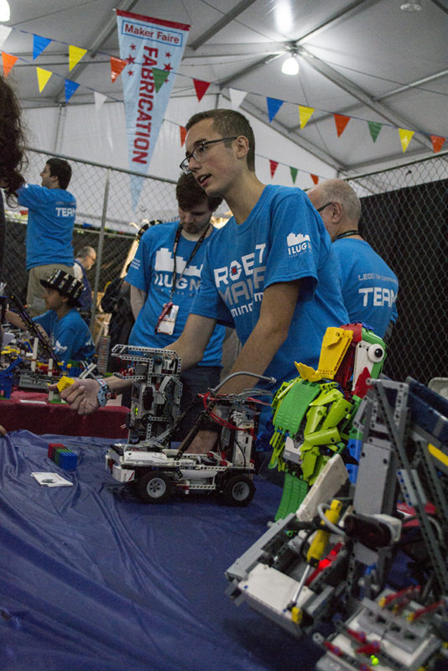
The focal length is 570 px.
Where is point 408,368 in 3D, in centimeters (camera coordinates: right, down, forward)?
(166, 30, 511)

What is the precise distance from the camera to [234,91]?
7.24 m

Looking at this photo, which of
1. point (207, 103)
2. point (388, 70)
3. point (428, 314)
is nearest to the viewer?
point (428, 314)

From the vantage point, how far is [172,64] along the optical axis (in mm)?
5758

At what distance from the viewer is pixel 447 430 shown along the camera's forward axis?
86 cm

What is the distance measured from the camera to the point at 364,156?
35.4ft

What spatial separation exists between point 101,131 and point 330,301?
9.34 meters

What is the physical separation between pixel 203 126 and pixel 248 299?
65cm

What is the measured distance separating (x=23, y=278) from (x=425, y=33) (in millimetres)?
6192

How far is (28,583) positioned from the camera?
1087mm

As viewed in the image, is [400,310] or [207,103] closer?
[400,310]

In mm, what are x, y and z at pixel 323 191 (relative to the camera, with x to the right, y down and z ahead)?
(509, -736, 2912)

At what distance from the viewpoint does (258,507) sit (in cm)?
180

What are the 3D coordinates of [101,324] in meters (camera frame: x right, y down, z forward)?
(-1.73, -0.16, 8.05)

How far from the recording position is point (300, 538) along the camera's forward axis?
1037mm

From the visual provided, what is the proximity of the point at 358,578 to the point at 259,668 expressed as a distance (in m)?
0.21

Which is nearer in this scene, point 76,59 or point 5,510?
point 5,510

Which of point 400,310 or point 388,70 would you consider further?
point 388,70

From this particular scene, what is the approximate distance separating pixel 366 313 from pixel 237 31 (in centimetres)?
739

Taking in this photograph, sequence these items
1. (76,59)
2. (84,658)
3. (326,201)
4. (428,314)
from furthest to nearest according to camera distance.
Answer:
1. (76,59)
2. (428,314)
3. (326,201)
4. (84,658)

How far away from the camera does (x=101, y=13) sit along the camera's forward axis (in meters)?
7.70

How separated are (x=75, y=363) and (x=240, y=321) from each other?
223 cm

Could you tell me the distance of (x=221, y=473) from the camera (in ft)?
5.91
